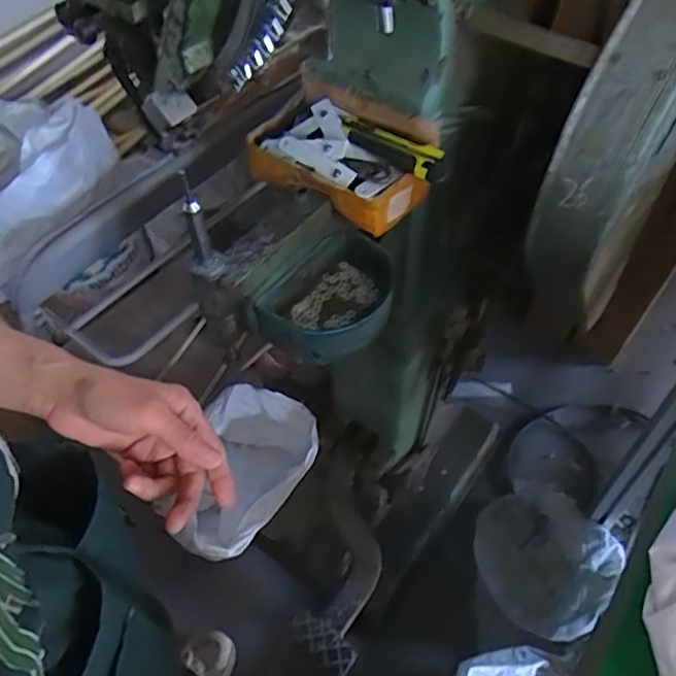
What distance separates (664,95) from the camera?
21.48 inches

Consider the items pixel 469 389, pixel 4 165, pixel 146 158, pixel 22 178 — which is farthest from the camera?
pixel 469 389

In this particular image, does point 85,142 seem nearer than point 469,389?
Yes

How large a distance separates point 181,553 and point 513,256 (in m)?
0.917

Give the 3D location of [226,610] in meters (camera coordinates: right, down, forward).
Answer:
(-0.227, 0.554, 1.272)

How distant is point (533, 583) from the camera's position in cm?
125.9

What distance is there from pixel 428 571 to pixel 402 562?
0.101 m

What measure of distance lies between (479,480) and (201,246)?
1143 mm

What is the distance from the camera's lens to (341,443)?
1260mm

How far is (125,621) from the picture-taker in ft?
1.523

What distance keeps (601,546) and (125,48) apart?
45.01 inches

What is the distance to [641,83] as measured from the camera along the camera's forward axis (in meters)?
0.548

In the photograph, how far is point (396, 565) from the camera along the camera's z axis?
1.283 metres

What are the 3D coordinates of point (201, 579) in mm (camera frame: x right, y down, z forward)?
(-286, 506, 1312)

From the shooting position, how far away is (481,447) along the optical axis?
4.559 feet

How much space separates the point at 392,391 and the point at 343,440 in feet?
0.743

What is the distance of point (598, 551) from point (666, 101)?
0.899 m

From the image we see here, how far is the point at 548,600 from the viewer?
1217 mm

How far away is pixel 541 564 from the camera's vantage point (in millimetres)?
1265

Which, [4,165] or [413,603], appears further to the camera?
[413,603]

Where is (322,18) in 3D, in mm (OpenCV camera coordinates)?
(-11, -213, 417)

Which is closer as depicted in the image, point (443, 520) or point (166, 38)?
point (166, 38)

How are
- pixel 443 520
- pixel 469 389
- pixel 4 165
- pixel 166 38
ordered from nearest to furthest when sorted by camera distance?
pixel 166 38 → pixel 4 165 → pixel 443 520 → pixel 469 389
